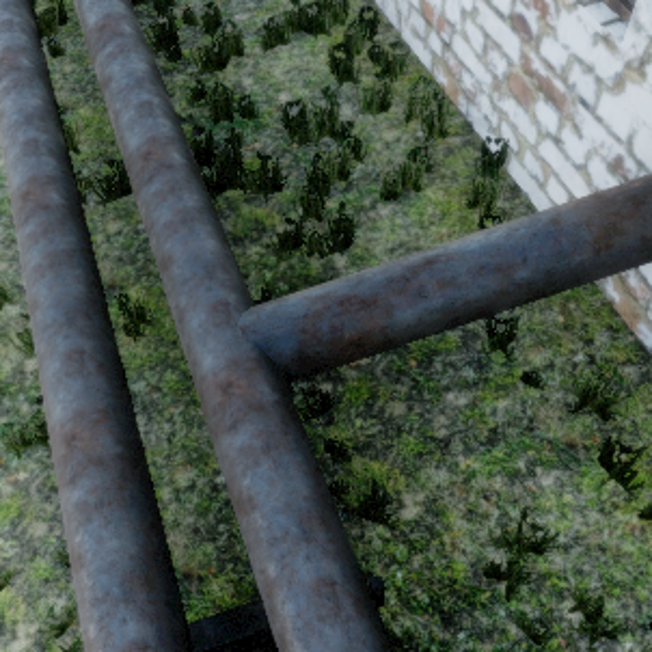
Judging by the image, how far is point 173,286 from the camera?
16.1 ft

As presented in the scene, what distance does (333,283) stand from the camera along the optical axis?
4.79 metres

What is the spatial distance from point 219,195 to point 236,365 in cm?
331

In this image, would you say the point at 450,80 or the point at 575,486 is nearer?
the point at 575,486

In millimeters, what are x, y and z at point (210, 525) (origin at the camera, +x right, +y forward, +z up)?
(-889, 5036, -1526)

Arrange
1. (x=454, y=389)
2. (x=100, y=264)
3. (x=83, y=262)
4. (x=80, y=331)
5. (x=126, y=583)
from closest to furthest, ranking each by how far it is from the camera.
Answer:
1. (x=126, y=583)
2. (x=80, y=331)
3. (x=83, y=262)
4. (x=454, y=389)
5. (x=100, y=264)

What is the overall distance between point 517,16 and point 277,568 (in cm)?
497

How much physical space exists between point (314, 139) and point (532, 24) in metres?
2.28

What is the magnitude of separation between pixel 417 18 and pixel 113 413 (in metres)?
5.82

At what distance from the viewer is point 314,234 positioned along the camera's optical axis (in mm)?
6439

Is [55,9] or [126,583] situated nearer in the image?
[126,583]

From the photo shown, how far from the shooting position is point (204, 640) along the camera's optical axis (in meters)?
4.05

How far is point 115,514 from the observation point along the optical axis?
3.77 meters

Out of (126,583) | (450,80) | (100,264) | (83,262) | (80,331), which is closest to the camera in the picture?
(126,583)

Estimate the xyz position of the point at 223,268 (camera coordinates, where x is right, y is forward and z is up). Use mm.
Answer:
(-752, 4917, 385)

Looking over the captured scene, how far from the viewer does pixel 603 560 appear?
482 cm

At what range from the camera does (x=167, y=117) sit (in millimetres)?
6001

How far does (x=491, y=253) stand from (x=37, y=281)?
3.18m

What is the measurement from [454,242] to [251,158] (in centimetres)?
327

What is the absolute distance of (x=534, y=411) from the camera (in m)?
5.54

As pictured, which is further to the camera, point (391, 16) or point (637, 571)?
point (391, 16)

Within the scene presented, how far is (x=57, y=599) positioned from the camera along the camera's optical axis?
15.5 feet

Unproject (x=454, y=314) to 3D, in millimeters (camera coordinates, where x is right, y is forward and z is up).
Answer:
(823, 4823, 50)
